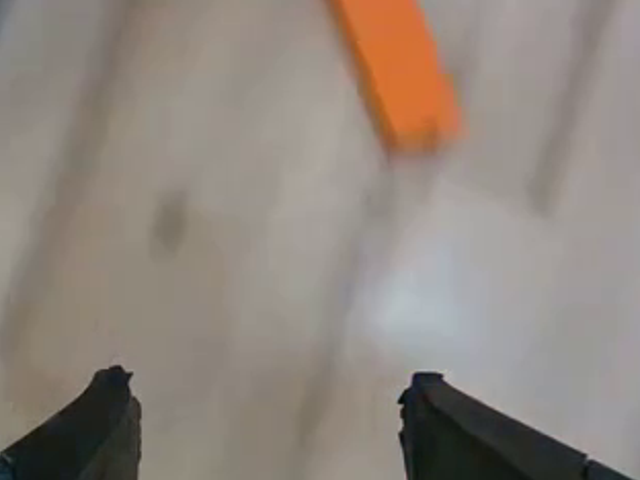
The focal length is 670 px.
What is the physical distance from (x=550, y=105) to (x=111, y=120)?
15.9 cm

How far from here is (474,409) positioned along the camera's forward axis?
94mm

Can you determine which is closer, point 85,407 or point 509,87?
point 85,407

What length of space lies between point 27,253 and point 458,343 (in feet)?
0.520

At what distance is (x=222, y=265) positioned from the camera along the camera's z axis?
0.780 ft

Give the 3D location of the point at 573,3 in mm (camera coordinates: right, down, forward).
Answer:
(89, -85, 263)

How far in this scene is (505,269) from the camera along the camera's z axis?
0.248 meters

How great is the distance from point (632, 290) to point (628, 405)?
0.131 ft

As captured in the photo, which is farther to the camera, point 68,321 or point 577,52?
point 577,52

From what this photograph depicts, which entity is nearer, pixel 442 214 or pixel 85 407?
pixel 85 407

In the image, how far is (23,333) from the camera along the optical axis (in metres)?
0.227

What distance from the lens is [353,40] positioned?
0.792ft

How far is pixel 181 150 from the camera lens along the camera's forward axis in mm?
242

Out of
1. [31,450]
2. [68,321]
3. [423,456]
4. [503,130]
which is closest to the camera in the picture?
[31,450]

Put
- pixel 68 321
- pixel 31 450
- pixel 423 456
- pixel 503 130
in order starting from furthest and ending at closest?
pixel 503 130 > pixel 68 321 > pixel 423 456 > pixel 31 450

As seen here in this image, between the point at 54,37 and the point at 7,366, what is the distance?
124 mm

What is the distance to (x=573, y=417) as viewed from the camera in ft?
0.799

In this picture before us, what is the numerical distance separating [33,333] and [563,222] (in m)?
0.194

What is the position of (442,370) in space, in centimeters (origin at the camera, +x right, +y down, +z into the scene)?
(4.2, 4.6, 24.1)

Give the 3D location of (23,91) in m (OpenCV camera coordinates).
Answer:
(-0.111, -0.056, 0.238)

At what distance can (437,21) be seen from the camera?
257 mm

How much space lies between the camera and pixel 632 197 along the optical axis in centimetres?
25.6

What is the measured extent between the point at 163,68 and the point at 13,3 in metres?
0.063
